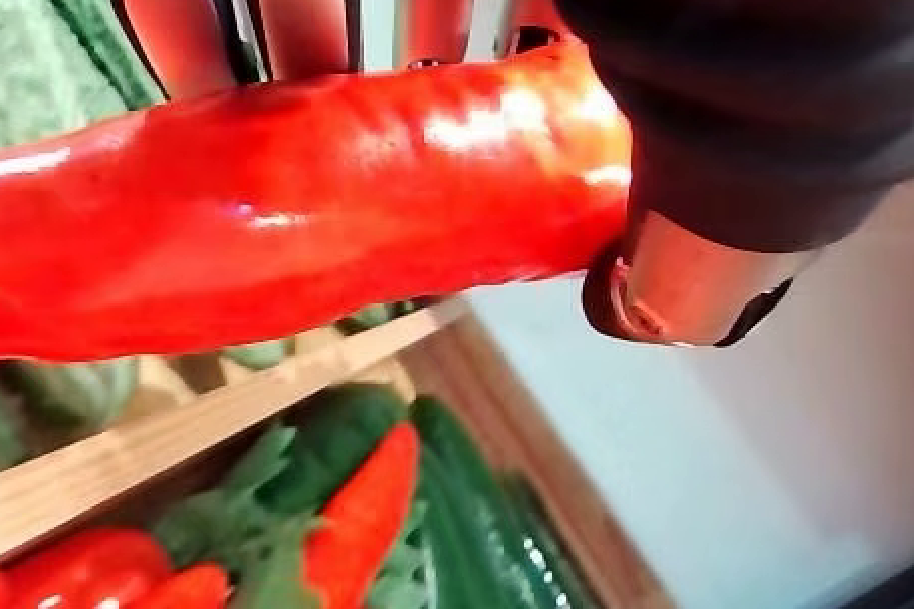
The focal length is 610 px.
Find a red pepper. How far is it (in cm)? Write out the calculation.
Pixel: (248, 214)
Edges: (159, 106), (207, 349)
Span in pixels = sqrt((207 - 159)^2 + (349 - 106)^2) = 248 px
Real span ≈ 4.1 cm
Distance from the camera = focal length * real span / span in pixels = 610 * 4.1 / 248 = 10.1 cm
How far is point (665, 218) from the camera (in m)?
0.081
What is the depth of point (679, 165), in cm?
7.1
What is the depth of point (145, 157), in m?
0.094
